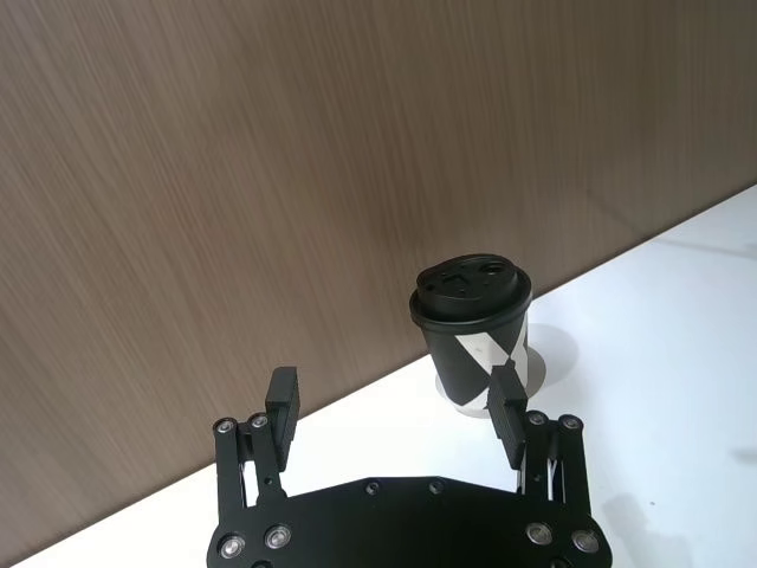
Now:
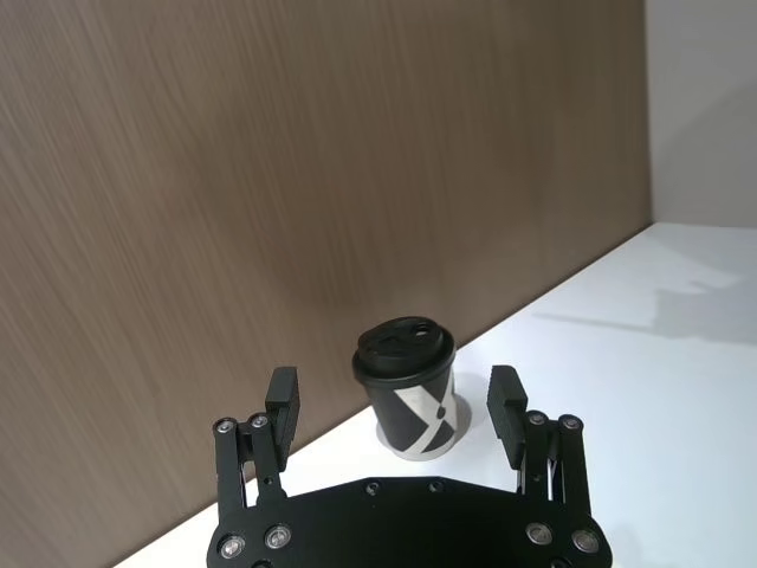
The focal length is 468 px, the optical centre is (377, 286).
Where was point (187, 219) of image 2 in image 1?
[229, 129]
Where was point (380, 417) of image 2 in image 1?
[438, 365]
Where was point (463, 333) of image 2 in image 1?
[544, 279]
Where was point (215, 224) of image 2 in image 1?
[261, 136]
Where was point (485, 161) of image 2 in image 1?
[588, 71]
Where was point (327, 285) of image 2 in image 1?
[387, 214]
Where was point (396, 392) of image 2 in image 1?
[458, 338]
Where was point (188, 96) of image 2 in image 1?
out of view
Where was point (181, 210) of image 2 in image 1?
[222, 118]
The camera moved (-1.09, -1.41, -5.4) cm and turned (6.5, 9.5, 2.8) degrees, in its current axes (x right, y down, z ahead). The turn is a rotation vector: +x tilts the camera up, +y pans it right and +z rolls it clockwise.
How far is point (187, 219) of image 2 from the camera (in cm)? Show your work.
Same point in image 1: (229, 129)
Lens distortion: small
With the camera's turn undone = (229, 129) rotated by (-6.5, -9.5, -2.8) degrees = (138, 187)
Shift in x = 138 − 187 = -49 px
Pixels from centre = 138 − 377 = -239 px
Depth = (focal length × move right − pixels from centre × move ahead) ÷ shift = (468 × (-1.09) − (-239) × (-5.4)) ÷ (-49) = (-510.12 − 1290.6) ÷ (-49) = -1800.72 ÷ (-49) = 36.7 cm
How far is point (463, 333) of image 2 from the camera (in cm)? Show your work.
Same point in image 1: (544, 279)
Lens distortion: small
With the camera's turn undone = (544, 279) rotated by (-6.5, -9.5, -2.8) degrees = (462, 325)
Shift in y = 325 − 333 = -8 px, too small to triangulate
Depth ≈ 56.5 cm
